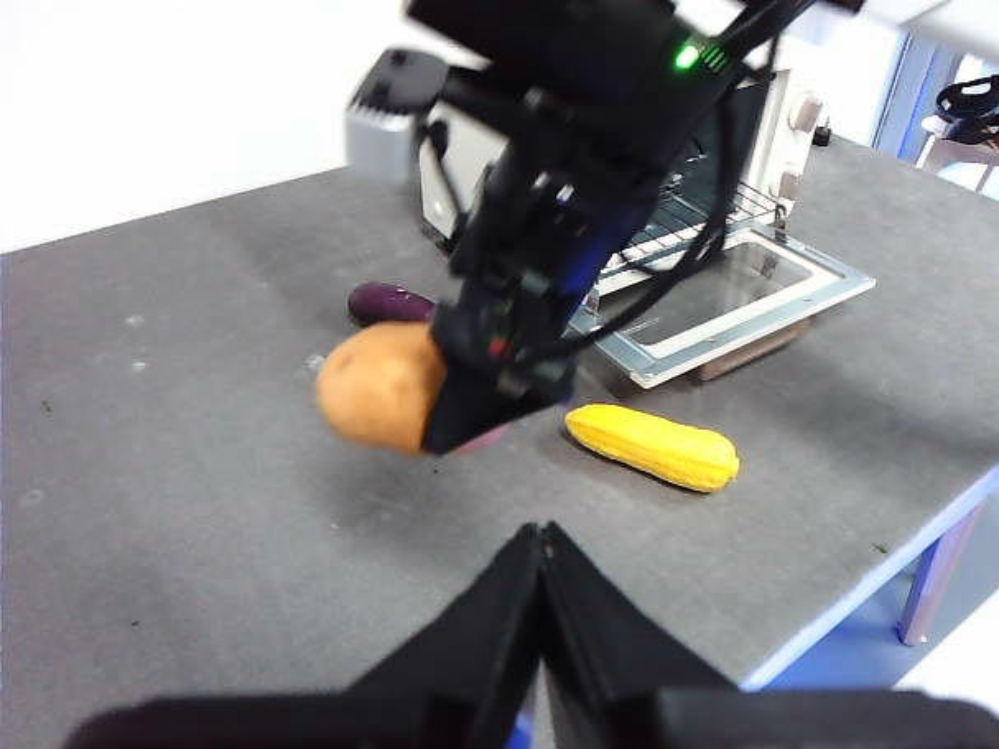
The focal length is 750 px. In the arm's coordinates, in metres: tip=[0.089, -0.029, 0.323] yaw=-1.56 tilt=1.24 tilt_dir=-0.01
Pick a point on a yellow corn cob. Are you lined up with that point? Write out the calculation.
Yellow corn cob: pixel (688, 456)
Where the gripper would land if it went straight down: below the picture
Offset right in the picture ~ 0.119 m
Offset up in the picture ~ 0.314 m
Picture right, in the arm's axes = (cos(yaw), sin(yaw)) = (cos(-1.56), sin(-1.56)) = (0.011, -1.000)
Picture up, in the arm's axes = (-sin(yaw), cos(yaw)) = (1.000, 0.011)
Move = offset right * picture right + offset up * picture up = 0.119 * (0.011, -1.000) + 0.314 * (1.000, 0.011) = (0.315, -0.116) m
New position = tip + move = (0.089, -0.029) + (0.315, -0.116) = (0.404, -0.145) m
Length of the move = sqrt(0.315**2 + (-0.116)**2) = 0.336 m
Lined up (within 0.02 m)? 0.336 >= 0.02, so no
